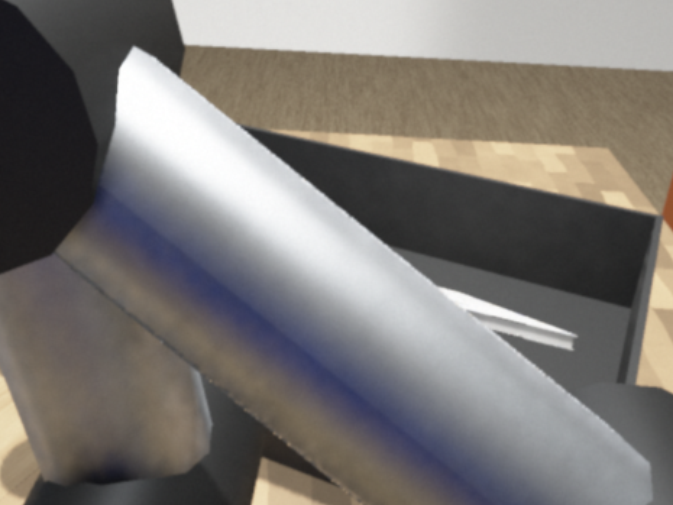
Prompt: Estimate how far pixel (130, 251) lies from pixel (94, 274) in the physical scene. [centimetres] Roughly is fine. Just the number.
Response: 2

Prompt: From where the camera is, is pixel (623, 405) the more distant one compared to pixel (94, 274)?
Response: yes

Prompt: How far does pixel (459, 262) lie from the point of view of this shot? [centimetres] Roughly is fine. Just the number.
Response: 96

Prompt: distance pixel (459, 262) and pixel (556, 316)
[centimetres] Roughly is fine. Just the number.
Response: 14

Prompt: Estimate how far from the lens pixel (19, 465) is. [centimetres] Roughly is fine. Just the number.
Response: 64

Prompt: Is pixel (618, 219) at less than 100 centimeters from the camera?
Response: yes

Prompt: In this picture, how far from the camera is pixel (556, 316)? [centimetres] Roughly is fine. Just the number.
Response: 88

